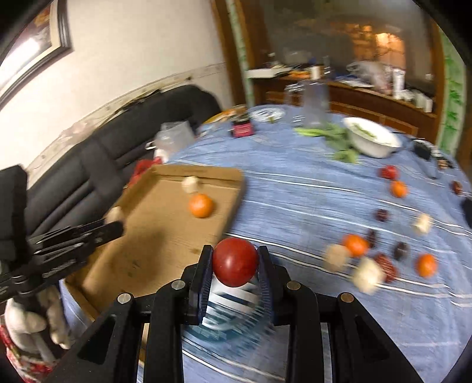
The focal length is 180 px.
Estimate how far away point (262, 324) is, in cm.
15.7
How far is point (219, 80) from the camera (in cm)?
140.1
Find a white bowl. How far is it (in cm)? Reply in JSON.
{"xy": [372, 141], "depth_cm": 28.2}
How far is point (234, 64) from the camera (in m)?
1.164
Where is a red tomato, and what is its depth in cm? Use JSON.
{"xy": [235, 261], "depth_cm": 10.1}
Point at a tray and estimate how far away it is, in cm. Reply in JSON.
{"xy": [147, 236], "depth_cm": 27.0}
